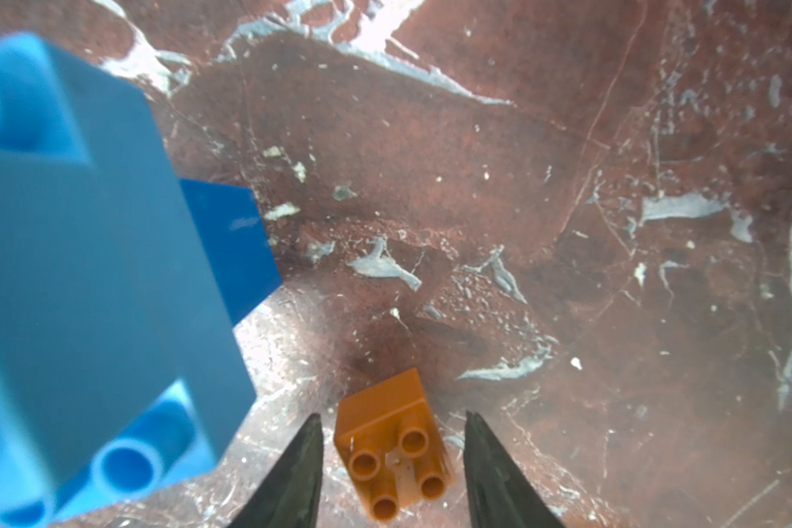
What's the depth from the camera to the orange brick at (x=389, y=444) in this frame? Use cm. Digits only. 9.0
